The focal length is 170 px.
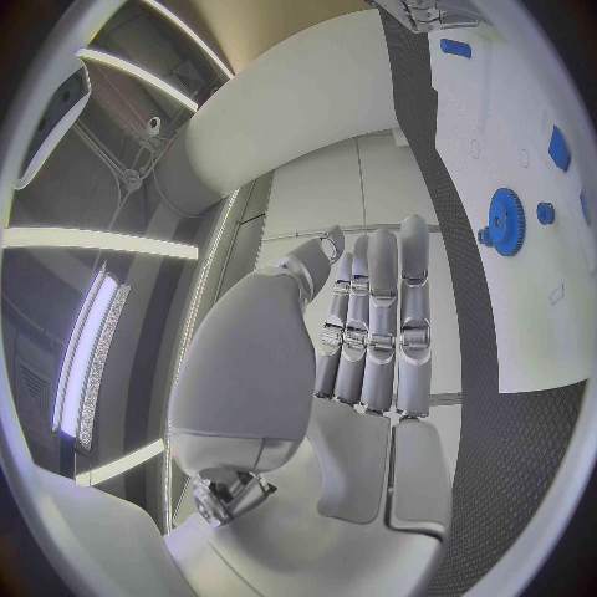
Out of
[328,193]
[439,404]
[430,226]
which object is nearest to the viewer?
[439,404]

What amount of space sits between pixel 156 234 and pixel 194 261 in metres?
0.537

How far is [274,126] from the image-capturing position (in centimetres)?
110.2

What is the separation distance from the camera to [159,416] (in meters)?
1.112

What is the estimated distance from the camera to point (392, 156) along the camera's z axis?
3.803 feet

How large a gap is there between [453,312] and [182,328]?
207.6 cm

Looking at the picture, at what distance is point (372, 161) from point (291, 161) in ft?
2.796

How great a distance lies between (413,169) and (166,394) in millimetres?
2660

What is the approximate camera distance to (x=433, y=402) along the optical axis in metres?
0.661

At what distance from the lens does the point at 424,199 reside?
3.159ft

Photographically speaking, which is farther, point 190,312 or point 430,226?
point 190,312

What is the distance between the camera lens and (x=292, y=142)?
1.220 meters

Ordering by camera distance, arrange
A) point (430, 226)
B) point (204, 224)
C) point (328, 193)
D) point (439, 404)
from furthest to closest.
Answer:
point (204, 224) → point (328, 193) → point (430, 226) → point (439, 404)

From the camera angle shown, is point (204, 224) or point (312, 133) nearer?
point (312, 133)

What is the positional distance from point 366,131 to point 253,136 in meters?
0.946

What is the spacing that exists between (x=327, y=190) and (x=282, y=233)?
47.3cm

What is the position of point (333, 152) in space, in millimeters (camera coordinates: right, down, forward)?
(320, -1165, 1412)

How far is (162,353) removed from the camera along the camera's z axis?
132.5 cm

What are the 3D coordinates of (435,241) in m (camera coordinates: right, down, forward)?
(0.886, -0.307, 0.883)

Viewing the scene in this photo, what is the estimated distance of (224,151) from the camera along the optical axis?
4.100 feet

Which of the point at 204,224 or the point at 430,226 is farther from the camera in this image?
the point at 204,224

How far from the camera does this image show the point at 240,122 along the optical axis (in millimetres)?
1063

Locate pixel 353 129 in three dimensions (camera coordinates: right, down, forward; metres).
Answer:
(0.422, -1.098, 1.066)
